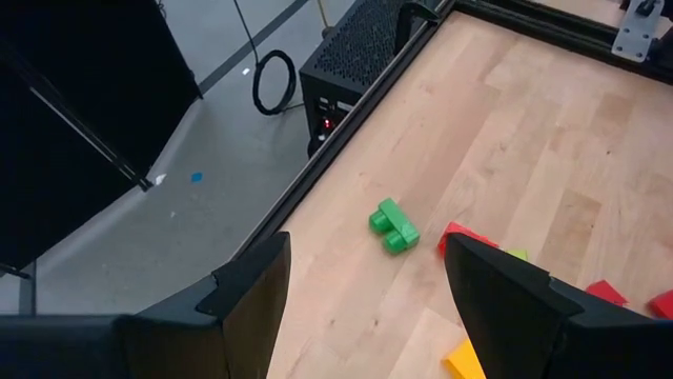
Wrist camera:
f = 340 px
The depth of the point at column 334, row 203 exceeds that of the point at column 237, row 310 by 40.3 centimetres.
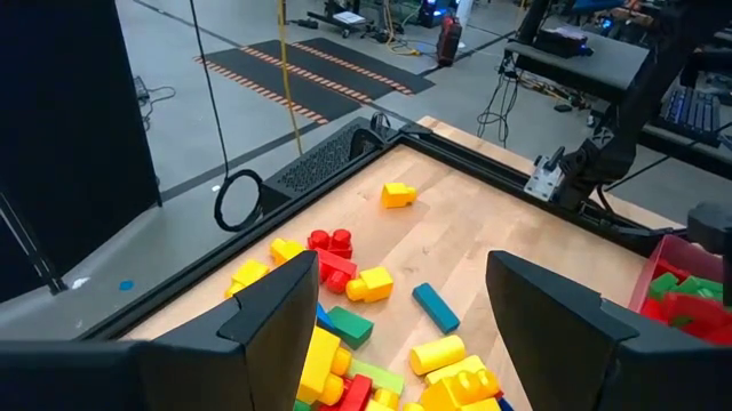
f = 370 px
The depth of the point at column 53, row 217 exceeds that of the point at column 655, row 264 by 64.7 centimetres.
